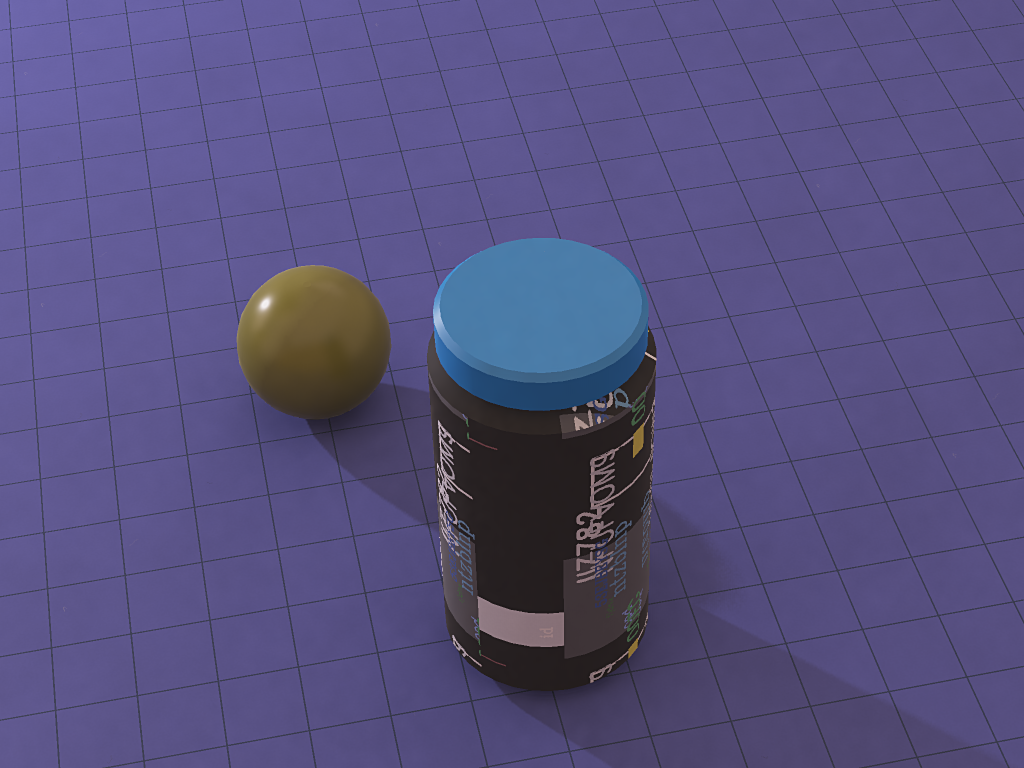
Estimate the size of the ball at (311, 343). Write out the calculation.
Physical size ≈ 5.5 cm
Edge pixels: (259, 396), (367, 288)
Size in pixels = √((367 − 259)² + (396 − 288)²) = 153 px
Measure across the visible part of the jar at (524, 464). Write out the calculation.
Physical size ≈ 6.6 cm
Edge pixels: (434, 464), (652, 464)
Size in pixels = 652 − 434 = 218 px
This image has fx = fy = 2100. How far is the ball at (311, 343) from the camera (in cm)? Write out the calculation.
Depth = focal length × physical size ÷ size in pixels = 2100 × 5.5 ÷ 153 = 75.5 cm
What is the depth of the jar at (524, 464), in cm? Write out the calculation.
Depth = focal length × physical size ÷ size in pixels = 2100 × 6.6 ÷ 218 = 63.6 cm
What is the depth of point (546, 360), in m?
0.595
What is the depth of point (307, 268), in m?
0.766
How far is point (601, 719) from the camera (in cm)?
68.3
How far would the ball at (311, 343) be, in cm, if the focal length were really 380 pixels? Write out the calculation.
Depth = focal length × physical size ÷ size in pixels = 380 × 5.5 ÷ 153 = 13.7 cm
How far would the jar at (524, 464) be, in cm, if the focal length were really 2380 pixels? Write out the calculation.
Depth = focal length × physical size ÷ size in pixels = 2380 × 6.6 ÷ 218 = 72.1 cm
